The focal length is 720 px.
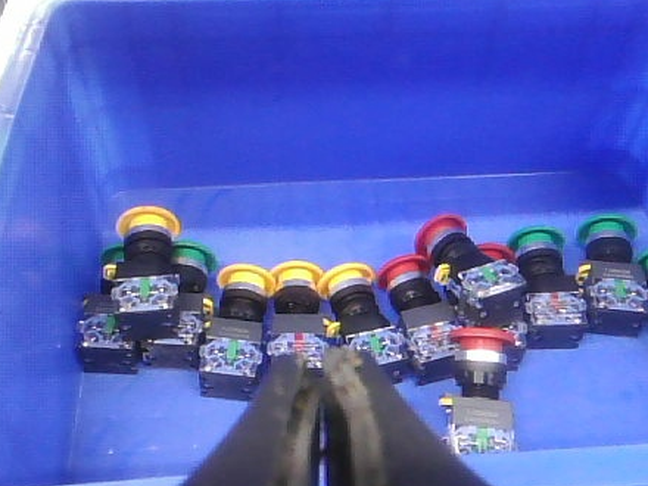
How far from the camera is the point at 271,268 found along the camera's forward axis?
498 millimetres

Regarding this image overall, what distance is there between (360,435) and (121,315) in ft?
1.089

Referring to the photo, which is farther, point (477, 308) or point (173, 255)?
point (173, 255)

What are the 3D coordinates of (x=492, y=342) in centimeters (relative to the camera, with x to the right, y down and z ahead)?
(9.3, 5.5, 40.0)

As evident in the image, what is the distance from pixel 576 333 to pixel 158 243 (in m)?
0.263

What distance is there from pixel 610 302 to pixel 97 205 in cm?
34.3

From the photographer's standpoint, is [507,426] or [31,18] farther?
[31,18]

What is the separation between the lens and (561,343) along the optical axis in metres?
0.459

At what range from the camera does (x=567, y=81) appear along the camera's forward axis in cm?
50.4

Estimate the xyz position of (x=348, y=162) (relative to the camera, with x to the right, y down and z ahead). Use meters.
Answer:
(0.018, -0.060, 0.542)

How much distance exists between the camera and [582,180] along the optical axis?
1.855 ft

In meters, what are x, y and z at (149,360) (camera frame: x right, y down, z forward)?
(-0.105, 0.070, 0.434)

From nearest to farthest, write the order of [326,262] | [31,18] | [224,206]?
[31,18]
[326,262]
[224,206]

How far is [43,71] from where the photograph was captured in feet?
1.318

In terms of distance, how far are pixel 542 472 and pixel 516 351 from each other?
7.73 inches

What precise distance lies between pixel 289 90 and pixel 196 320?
0.549 feet

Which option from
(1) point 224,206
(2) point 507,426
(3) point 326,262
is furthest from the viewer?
(1) point 224,206

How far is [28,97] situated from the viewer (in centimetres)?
37.7

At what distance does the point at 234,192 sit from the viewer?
54.6cm

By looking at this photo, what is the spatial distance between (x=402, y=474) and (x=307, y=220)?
17.86 inches

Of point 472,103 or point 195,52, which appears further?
point 472,103

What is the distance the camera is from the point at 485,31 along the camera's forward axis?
466 mm

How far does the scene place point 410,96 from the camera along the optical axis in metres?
0.500
